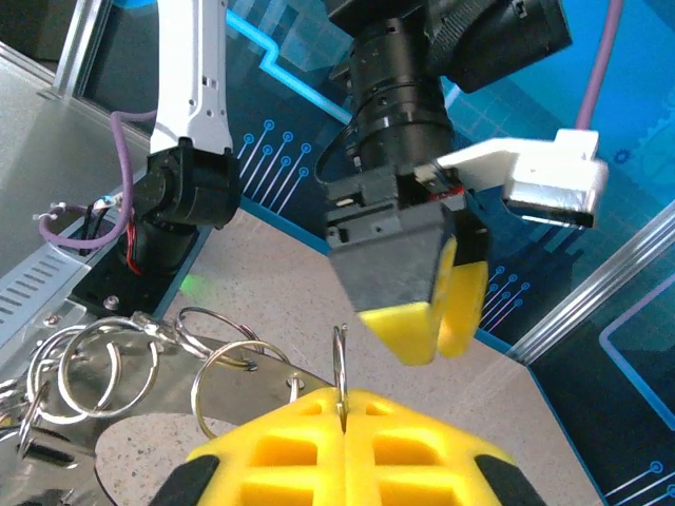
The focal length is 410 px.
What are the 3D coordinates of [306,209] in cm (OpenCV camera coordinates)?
(-6.2, -9.1, 78.0)

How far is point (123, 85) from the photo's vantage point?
0.67 meters

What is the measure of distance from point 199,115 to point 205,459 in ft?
1.24

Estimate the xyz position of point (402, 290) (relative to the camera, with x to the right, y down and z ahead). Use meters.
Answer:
(0.028, 0.015, 0.183)

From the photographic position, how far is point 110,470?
0.28 meters

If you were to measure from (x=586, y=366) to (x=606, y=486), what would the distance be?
217 mm

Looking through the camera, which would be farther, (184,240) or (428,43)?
(184,240)

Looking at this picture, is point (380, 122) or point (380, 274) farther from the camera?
point (380, 122)

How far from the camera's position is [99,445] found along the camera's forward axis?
11.47 inches

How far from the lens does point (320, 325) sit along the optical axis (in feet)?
1.85

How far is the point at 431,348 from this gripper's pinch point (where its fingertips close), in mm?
109

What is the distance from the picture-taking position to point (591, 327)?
0.85 metres

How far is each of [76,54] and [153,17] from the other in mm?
129

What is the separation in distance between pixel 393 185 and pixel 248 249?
0.44 metres

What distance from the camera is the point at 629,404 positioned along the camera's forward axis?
0.71 meters

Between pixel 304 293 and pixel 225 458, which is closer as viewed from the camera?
pixel 225 458

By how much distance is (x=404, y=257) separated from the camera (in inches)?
7.30

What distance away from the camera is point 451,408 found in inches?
23.31

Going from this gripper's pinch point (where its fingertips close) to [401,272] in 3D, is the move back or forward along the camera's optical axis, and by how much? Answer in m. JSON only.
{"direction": "forward", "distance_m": 0.092}

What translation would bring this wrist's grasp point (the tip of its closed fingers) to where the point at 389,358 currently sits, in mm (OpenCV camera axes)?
(72, 113, 506)

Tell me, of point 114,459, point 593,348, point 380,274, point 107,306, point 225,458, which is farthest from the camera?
point 593,348

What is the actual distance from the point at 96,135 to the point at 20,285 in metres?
0.34

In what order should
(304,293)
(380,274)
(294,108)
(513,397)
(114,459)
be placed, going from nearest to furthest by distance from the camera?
(380,274)
(114,459)
(304,293)
(294,108)
(513,397)

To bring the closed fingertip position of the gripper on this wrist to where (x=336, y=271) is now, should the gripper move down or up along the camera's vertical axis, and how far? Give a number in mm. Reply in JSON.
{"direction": "up", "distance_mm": 28}

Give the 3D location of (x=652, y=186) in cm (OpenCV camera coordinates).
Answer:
(58.8, -13.4, 76.7)

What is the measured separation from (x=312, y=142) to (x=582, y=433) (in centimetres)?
72.2

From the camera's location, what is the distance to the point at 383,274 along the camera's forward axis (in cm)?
18.9
